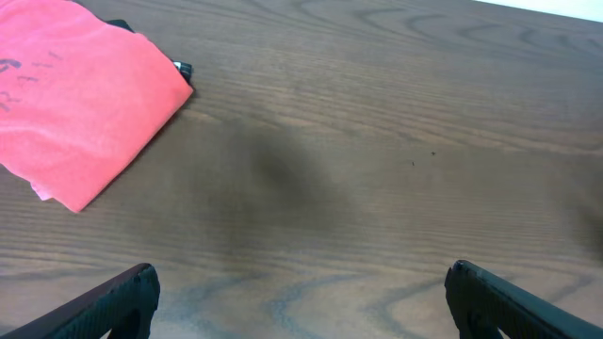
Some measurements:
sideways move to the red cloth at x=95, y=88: 216 millimetres to the left
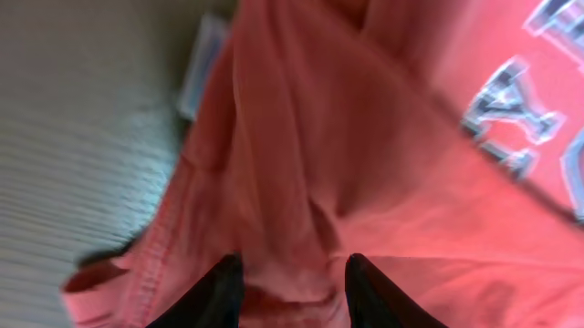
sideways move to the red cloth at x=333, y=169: 17 millimetres to the right
